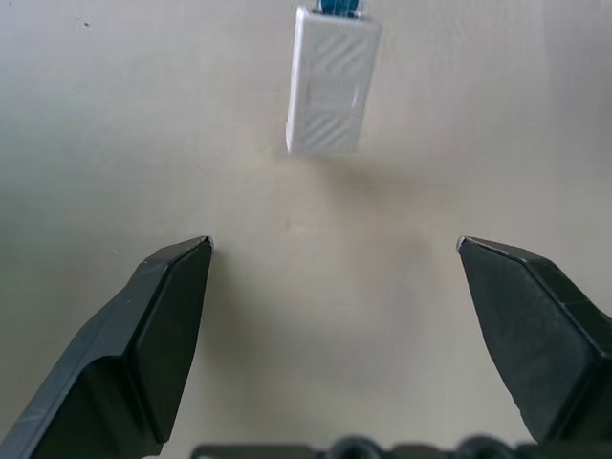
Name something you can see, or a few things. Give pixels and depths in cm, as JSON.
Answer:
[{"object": "white coupler", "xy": [332, 80], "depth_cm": 8.6}]

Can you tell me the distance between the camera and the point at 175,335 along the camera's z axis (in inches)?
2.91

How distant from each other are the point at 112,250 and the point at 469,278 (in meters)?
0.091

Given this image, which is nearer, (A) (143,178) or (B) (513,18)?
(A) (143,178)

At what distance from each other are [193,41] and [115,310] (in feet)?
0.263

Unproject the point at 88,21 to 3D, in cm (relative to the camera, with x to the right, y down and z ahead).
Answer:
(-6.0, -5.8, 10.2)

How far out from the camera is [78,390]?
55 mm

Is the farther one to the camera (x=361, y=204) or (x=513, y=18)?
(x=513, y=18)

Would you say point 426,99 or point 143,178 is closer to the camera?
point 143,178

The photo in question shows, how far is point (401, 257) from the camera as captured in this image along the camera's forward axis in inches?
4.44

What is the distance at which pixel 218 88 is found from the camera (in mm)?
107

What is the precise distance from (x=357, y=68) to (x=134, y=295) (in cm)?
6.7

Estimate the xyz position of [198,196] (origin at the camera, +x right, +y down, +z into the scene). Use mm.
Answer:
(-29, -10, 102)

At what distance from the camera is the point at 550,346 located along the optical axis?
0.067 m

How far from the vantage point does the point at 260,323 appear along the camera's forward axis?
100mm

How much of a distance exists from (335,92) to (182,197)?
0.048m

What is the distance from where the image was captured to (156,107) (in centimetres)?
10.2

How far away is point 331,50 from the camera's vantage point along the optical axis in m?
0.081
